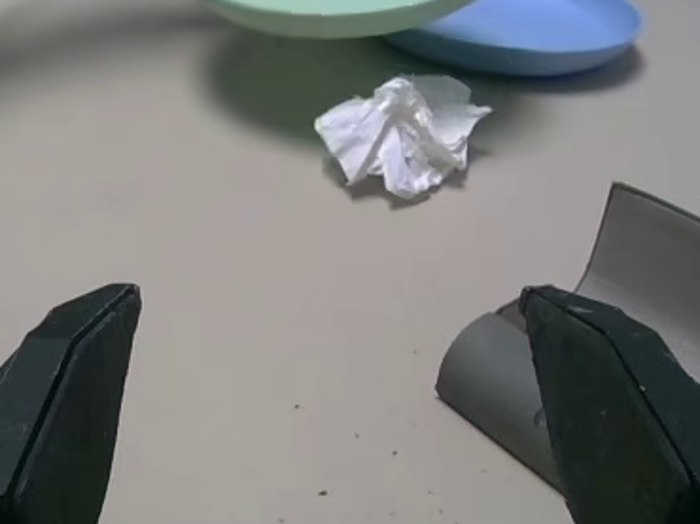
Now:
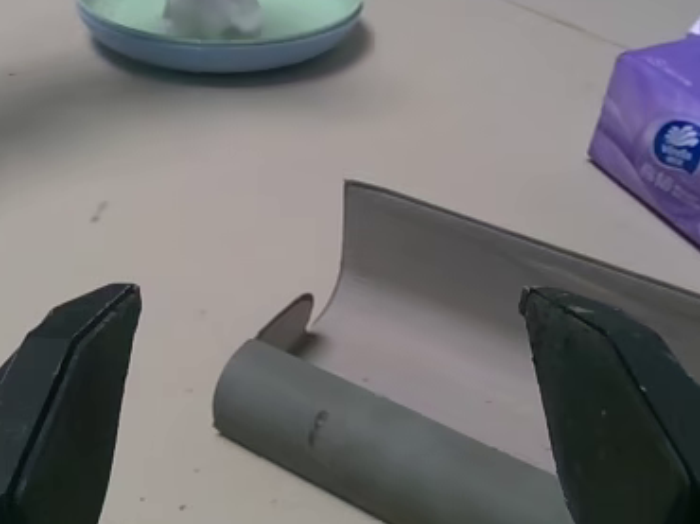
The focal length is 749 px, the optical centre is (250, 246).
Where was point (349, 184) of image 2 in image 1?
[616, 186]
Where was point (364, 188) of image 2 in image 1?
[632, 192]
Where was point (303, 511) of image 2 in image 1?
[513, 485]
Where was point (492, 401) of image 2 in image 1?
out of view
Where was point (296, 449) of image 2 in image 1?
[516, 425]
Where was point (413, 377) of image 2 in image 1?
hidden
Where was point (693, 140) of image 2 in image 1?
out of view
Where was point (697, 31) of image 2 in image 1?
out of view
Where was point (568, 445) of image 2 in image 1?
on the gripper
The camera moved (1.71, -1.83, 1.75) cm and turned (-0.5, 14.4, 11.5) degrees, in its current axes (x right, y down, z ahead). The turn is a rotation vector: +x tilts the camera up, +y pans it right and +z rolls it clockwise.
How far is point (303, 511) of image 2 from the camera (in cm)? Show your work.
Same point in image 1: (513, 485)
Lens distortion: small
Corrected for the turn = (513, 485) rotated by (0.5, -14.4, -11.5) degrees = (354, 428)
Parallax in y = 428 - 511 = -83 px
Pixels from centre = 428 - 246 = 182 px
Depth = (focal length * move down - pixels from centre * move ahead) / parallax = (749 * (-1.83) - 182 * 1.75) / (-83) = (-1370.67 - 318.5) / (-83) = -1689.17 / (-83) = 20.4 cm
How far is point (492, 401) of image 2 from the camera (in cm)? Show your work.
Same point in image 1: out of view, so can't triangulate
Estimated depth ~ 24.0 cm
